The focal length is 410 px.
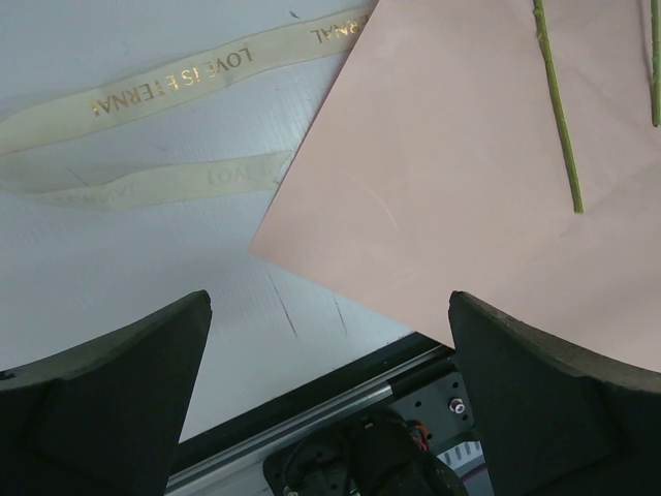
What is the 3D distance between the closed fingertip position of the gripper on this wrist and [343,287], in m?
0.183

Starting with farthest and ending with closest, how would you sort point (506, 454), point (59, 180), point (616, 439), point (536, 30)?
point (536, 30) > point (59, 180) > point (506, 454) > point (616, 439)

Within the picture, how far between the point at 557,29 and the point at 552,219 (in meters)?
0.160

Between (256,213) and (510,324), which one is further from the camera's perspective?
(256,213)

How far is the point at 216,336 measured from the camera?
313 mm

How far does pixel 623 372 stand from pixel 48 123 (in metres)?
0.310

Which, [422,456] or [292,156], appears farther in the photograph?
[422,456]

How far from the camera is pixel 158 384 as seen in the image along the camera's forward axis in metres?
0.105

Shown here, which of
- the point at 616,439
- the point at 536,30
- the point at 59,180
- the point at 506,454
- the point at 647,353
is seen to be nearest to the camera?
the point at 616,439

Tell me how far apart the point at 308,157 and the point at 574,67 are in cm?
24.6

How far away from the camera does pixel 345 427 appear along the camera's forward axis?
0.364 metres

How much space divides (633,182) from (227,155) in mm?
382

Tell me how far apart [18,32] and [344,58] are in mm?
202

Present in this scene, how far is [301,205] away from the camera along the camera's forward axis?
0.306m

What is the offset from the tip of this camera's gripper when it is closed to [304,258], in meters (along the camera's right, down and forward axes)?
(-0.020, -0.014, 0.167)

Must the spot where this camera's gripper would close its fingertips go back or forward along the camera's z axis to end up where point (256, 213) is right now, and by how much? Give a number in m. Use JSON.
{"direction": "forward", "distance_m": 0.150}

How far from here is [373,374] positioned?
367 millimetres

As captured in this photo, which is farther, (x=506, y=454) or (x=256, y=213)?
(x=256, y=213)

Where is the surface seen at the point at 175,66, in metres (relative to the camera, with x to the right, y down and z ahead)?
(-0.103, -0.123, 0.263)

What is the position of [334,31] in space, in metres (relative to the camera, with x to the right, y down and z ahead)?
(0.001, -0.157, 0.284)

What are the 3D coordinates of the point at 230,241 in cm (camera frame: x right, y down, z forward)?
(-7.5, -1.0, 29.9)

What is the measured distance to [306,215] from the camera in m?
0.309

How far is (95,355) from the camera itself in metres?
0.085

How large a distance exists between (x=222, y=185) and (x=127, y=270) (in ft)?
0.294

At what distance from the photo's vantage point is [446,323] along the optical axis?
1.204 ft

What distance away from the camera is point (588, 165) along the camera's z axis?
14.57 inches

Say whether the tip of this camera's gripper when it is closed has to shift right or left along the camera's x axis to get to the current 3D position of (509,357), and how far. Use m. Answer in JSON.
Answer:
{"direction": "right", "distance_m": 0.045}
